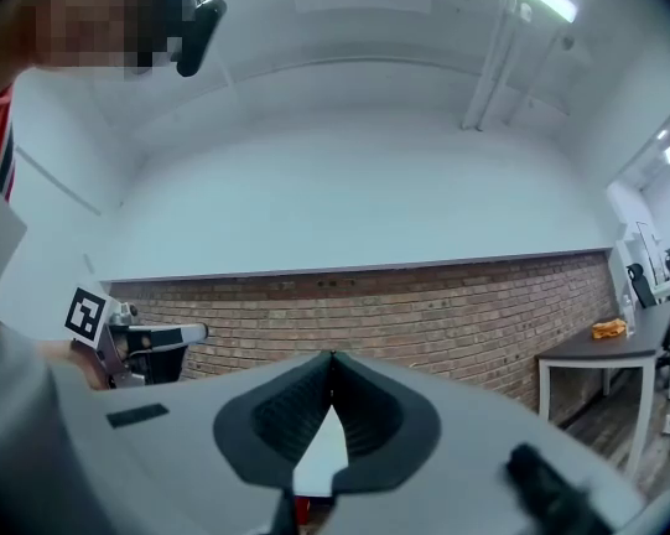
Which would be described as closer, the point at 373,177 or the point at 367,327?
the point at 367,327

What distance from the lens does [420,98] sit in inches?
57.32

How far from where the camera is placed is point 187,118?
136.9 cm

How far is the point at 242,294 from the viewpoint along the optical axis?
1.134 metres

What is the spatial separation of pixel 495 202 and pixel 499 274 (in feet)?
1.727

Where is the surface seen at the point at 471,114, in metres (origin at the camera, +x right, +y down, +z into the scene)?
(1.332, -1.474, 1.260)

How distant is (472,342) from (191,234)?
200.6 cm

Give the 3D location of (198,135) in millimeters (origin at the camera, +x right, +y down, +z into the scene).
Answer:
(-1565, -1510, 1580)

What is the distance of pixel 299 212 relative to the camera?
1140 millimetres

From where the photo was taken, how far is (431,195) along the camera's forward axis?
1124 mm

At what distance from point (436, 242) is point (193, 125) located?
2.625m

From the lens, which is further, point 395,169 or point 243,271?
point 395,169

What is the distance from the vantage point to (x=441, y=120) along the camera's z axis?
1428mm

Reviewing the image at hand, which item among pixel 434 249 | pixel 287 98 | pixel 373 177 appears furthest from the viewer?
pixel 287 98

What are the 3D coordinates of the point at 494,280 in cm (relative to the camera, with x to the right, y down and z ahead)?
(106.8, 9.3, 103.4)

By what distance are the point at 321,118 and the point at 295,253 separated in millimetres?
1422

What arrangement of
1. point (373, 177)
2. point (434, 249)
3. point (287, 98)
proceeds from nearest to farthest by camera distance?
point (434, 249) < point (373, 177) < point (287, 98)

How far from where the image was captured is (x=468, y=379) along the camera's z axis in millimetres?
862

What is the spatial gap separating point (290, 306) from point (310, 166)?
1.002 meters

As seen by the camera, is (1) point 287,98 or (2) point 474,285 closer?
(2) point 474,285

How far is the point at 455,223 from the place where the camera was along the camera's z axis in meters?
1.044

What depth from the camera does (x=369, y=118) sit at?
145.8 cm

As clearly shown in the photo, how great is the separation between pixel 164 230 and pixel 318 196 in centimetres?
132.0
